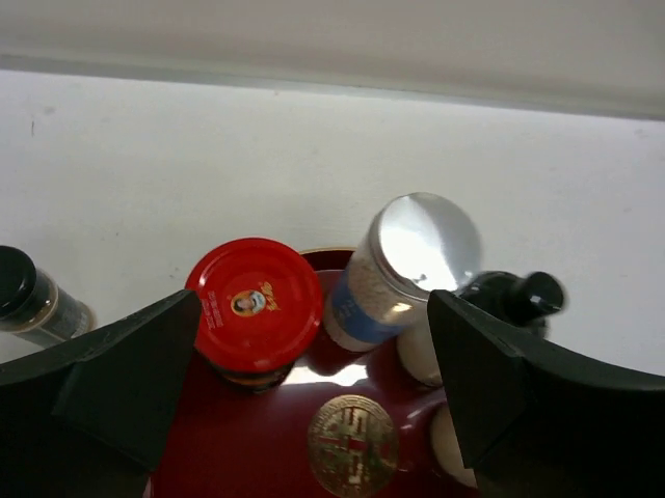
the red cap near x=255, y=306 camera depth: 189 mm
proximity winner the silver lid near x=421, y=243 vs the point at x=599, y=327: The silver lid near x=421, y=243
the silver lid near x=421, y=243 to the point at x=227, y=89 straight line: 308 mm
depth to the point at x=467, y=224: 214 mm
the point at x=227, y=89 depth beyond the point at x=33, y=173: 76 mm
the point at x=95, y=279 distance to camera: 315 mm
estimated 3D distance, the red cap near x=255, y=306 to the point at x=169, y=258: 173 mm
